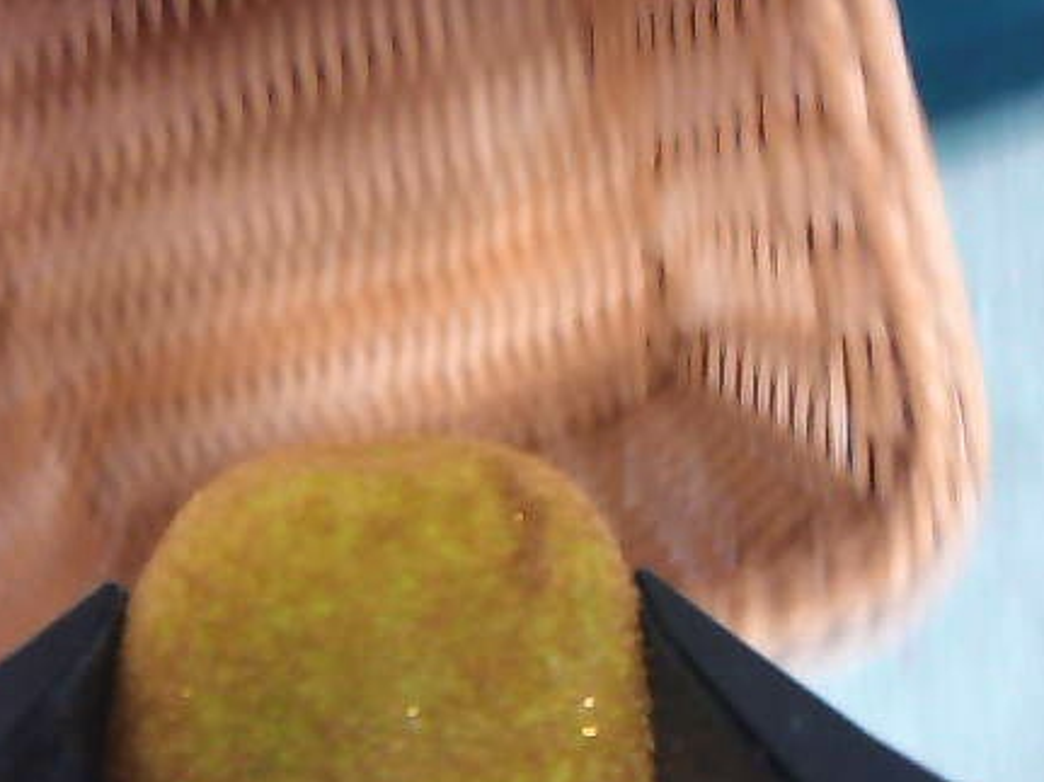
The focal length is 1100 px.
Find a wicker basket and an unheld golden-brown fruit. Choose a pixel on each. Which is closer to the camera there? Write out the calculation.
Wicker basket: at (495, 122), depth ≈ 22.6 cm
Unheld golden-brown fruit: at (381, 720), depth ≈ 9.3 cm
Comparison: 9.3 < 22.6
Answer: unheld golden-brown fruit
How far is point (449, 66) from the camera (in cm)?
22.5
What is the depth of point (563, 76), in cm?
22.4
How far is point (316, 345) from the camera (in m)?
0.238
